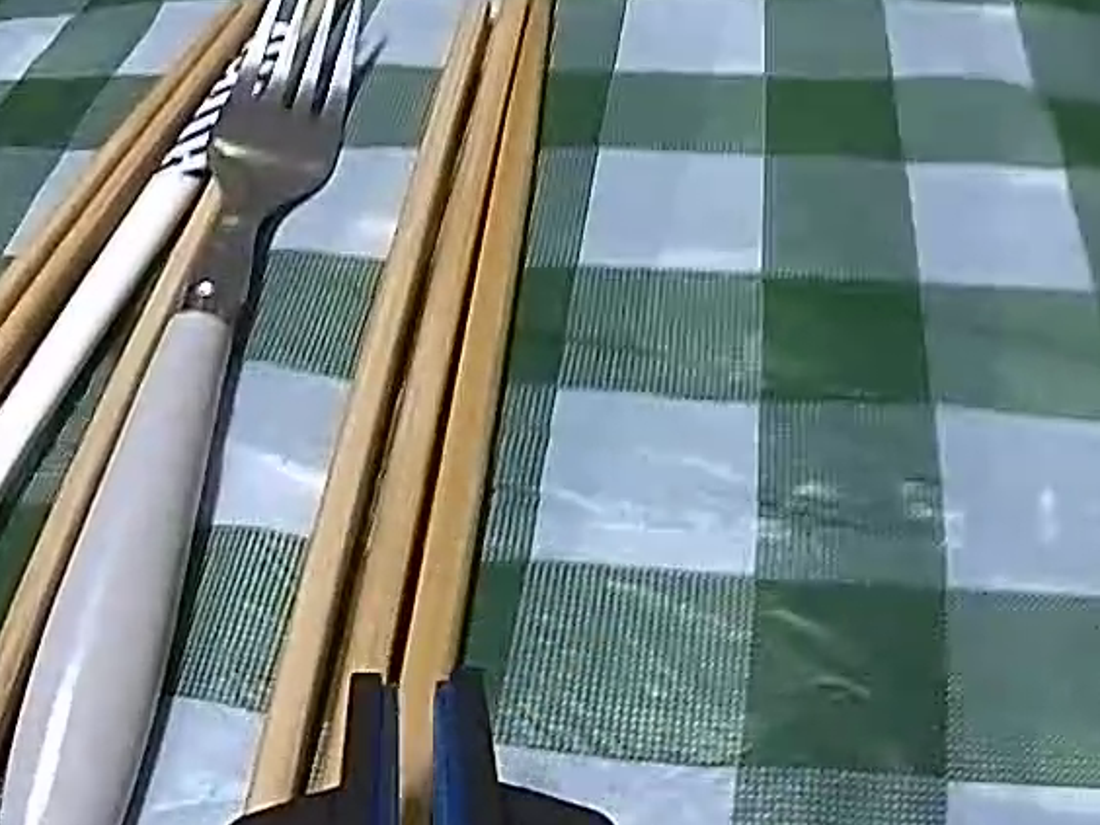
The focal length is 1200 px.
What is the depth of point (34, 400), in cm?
19.2
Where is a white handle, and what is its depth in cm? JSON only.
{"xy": [82, 732], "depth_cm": 14.6}
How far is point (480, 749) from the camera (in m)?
0.107
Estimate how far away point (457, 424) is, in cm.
17.5
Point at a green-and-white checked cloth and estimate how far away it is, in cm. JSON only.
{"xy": [1067, 539], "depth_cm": 14.6}
